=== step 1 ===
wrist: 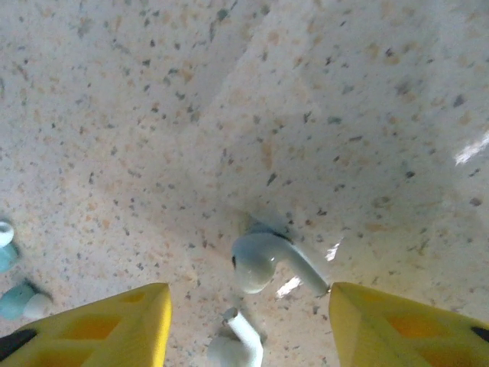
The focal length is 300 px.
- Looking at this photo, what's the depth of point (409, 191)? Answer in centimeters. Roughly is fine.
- It's roughly 8cm from the lens.
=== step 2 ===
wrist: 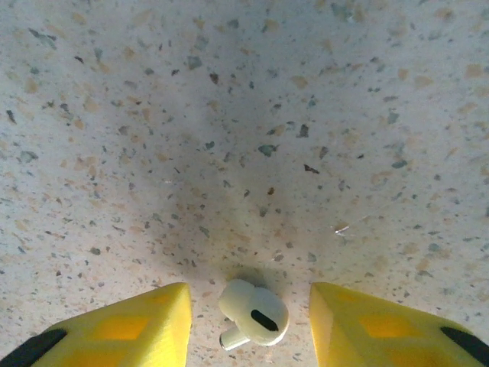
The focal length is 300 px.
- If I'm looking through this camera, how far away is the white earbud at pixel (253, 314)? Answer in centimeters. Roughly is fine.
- About 9cm.
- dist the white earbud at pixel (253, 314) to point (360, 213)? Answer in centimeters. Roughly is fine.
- My estimate is 4cm.
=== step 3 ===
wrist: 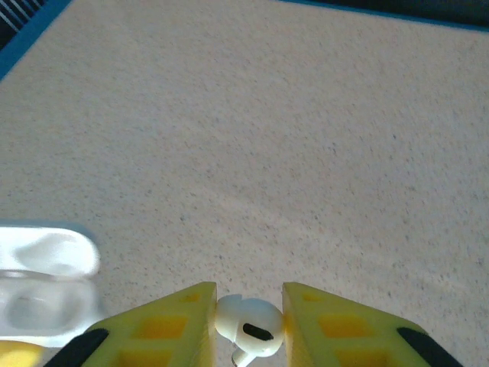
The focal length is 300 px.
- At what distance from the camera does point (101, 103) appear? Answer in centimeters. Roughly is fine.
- That's 49cm.
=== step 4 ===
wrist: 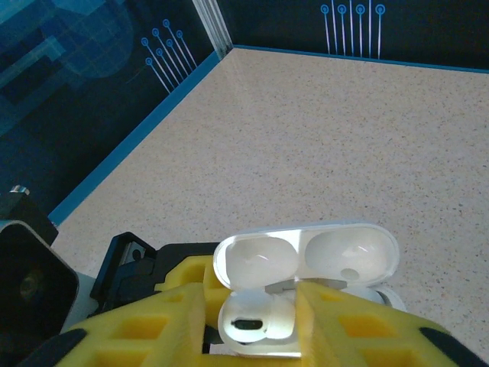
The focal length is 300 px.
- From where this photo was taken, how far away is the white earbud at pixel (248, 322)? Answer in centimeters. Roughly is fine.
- Approximately 9cm.
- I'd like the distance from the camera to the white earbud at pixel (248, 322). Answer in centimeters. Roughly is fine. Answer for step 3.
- Roughly 8cm from the viewpoint.
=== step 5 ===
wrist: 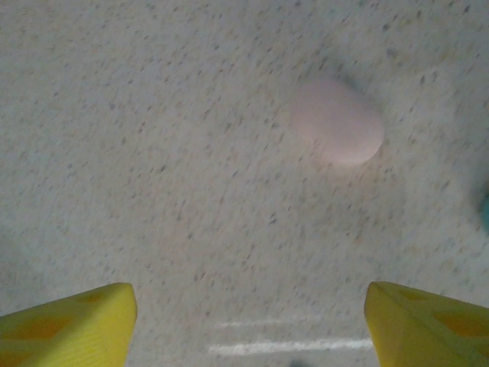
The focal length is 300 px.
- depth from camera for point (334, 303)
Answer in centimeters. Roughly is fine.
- Around 21cm.
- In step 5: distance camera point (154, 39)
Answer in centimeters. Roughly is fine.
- It's roughly 24cm from the lens.
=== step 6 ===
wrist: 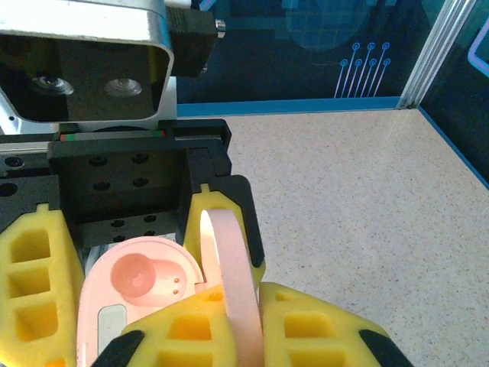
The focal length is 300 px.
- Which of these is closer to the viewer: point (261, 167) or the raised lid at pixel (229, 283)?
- It looks like the raised lid at pixel (229, 283) is nearer.
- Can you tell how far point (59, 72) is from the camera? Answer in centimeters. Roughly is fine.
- Approximately 8cm.
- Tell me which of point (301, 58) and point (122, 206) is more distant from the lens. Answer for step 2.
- Point (122, 206) is farther.
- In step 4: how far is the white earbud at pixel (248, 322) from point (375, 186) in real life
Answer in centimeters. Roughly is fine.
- The distance is about 38cm.
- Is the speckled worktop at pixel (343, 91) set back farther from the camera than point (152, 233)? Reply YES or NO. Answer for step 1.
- NO.
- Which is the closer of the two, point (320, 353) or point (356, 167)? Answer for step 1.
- Point (356, 167) is the nearer one.
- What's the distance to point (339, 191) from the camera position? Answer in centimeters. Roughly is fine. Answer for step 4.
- Estimated at 44cm.
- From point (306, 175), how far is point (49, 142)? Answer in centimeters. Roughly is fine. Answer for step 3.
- ~40cm
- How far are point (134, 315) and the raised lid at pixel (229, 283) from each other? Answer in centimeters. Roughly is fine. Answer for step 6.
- Close to 4cm.
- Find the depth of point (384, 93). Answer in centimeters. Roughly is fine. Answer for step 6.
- Approximately 81cm.
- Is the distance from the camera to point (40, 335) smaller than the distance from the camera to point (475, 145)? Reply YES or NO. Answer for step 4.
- YES.
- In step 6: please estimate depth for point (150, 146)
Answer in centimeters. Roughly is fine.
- 12cm or so.
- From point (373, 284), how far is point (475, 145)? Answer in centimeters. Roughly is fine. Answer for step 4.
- Roughly 43cm in a straight line.
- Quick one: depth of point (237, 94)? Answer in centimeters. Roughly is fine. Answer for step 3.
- Approximately 46cm.
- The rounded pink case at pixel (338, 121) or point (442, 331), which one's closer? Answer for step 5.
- Point (442, 331) is in front.
